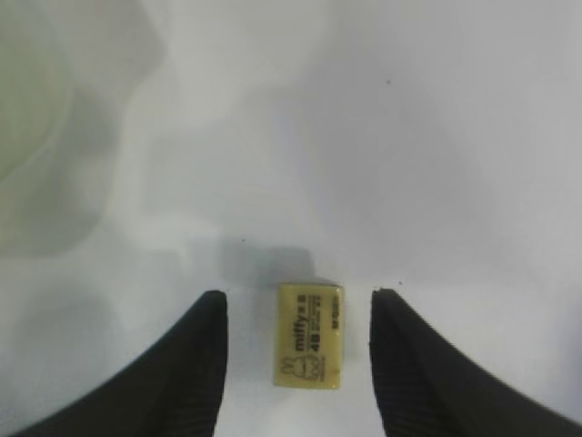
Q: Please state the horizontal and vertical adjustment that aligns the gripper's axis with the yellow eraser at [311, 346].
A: right: 4mm, down: 21mm
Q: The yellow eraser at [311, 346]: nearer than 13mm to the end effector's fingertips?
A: no
